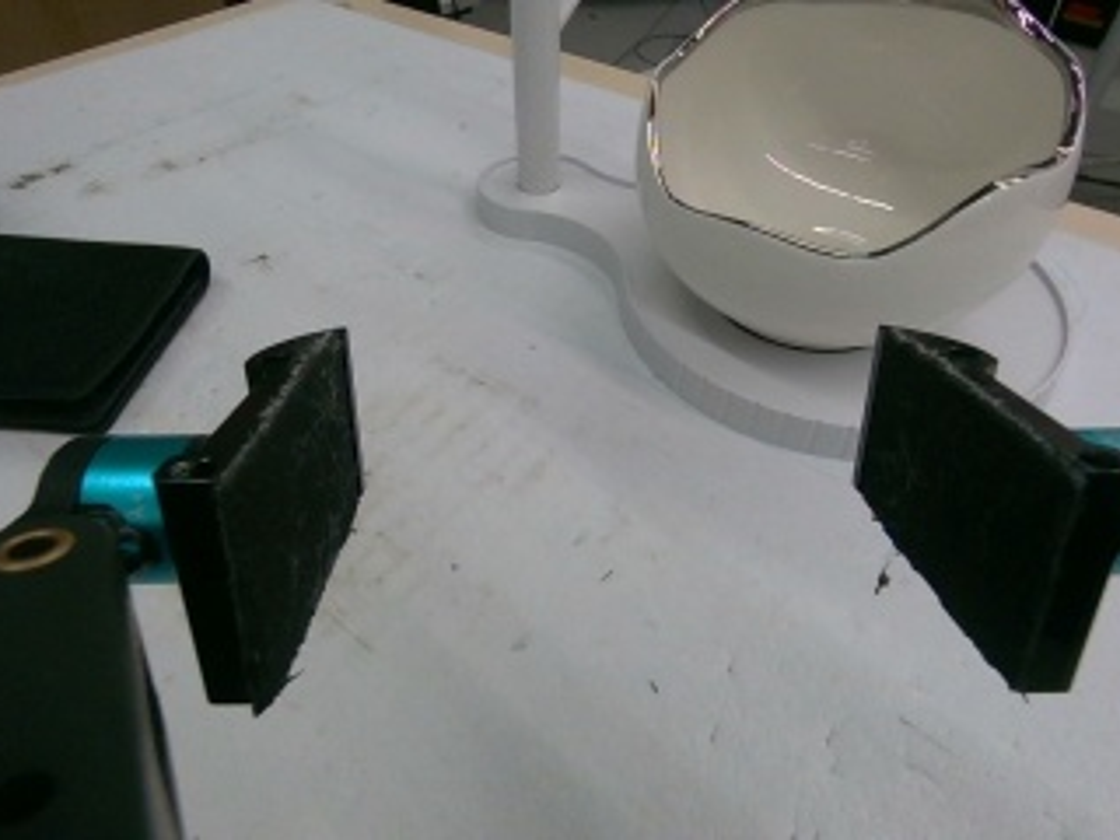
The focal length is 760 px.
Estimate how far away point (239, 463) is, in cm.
7.7
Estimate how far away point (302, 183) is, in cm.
39.1
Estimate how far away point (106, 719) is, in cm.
5.1
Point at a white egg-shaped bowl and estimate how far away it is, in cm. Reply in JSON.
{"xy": [859, 159], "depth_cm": 28.9}
